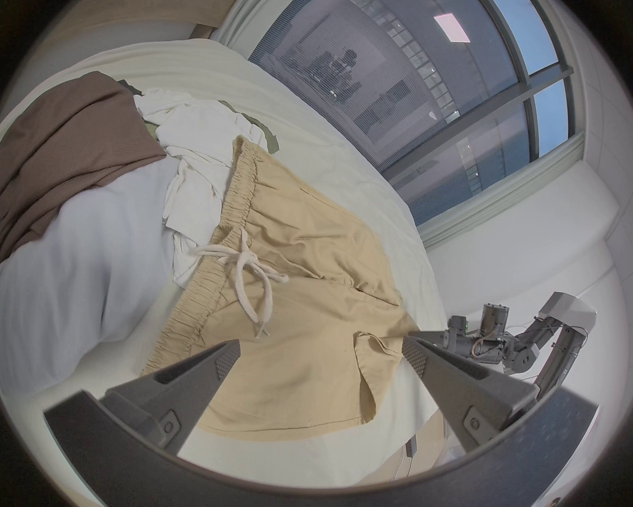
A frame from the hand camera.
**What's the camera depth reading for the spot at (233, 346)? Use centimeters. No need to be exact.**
Roughly 9cm

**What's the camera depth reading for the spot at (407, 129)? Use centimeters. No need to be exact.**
Roughly 106cm

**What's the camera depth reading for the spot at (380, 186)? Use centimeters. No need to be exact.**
Roughly 92cm

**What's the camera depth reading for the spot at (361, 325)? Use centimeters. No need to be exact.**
Roughly 30cm

